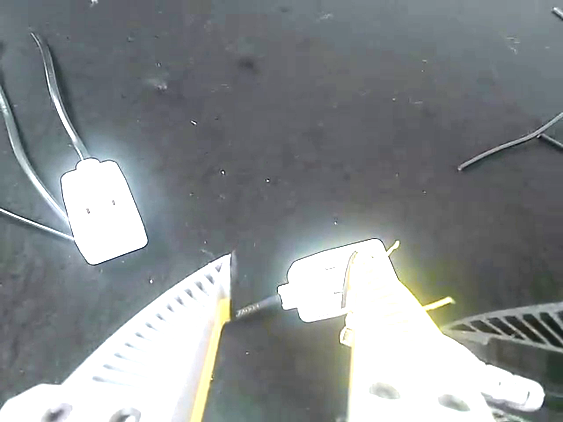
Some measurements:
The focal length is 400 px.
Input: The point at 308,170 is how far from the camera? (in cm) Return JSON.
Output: {"answer_cm": 25.3}
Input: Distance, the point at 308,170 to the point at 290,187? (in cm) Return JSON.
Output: {"answer_cm": 1.9}
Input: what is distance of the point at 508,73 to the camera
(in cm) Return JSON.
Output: {"answer_cm": 33.7}
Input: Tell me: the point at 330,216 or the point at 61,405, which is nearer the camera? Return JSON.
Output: {"answer": "point at 61,405"}
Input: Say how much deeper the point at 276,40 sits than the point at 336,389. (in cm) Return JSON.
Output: {"answer_cm": 13.5}
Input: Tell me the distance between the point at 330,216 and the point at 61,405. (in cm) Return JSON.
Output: {"answer_cm": 18.5}
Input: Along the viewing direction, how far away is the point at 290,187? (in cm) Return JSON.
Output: {"answer_cm": 24.3}
